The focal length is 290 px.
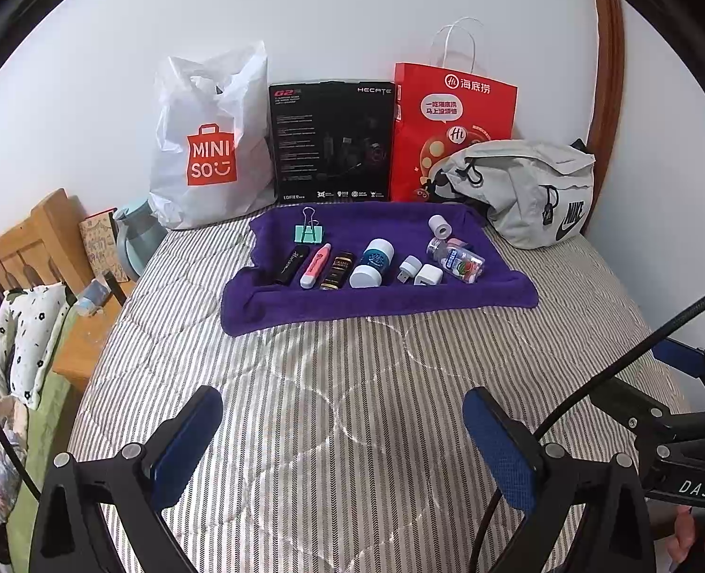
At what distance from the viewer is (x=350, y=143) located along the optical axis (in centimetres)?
46.5

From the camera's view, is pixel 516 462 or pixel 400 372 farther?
pixel 400 372

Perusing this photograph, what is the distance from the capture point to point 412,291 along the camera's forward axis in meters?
0.315

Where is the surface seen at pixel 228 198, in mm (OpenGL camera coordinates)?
(-211, 155, -451)

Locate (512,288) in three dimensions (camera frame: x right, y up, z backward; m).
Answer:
(0.200, 0.000, -0.325)

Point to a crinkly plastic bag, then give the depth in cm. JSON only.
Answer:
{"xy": [205, 143], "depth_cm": 37.6}

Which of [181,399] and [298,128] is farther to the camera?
[298,128]

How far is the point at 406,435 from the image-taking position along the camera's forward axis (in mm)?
229

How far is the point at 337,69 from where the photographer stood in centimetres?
43.2

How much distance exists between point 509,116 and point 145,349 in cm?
69.3

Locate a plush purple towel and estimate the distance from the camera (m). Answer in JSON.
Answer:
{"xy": [380, 303], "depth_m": 0.321}

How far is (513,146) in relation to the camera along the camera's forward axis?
36.3cm

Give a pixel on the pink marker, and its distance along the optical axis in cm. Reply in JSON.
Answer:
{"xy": [315, 266], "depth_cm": 37.5}

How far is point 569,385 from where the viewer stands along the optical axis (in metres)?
0.254

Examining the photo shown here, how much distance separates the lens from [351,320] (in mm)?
330

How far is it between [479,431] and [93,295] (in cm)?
86.8

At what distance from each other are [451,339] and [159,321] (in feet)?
1.208

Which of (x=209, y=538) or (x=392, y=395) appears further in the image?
(x=392, y=395)

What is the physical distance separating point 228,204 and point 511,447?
0.511 meters

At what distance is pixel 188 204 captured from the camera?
17.20 inches
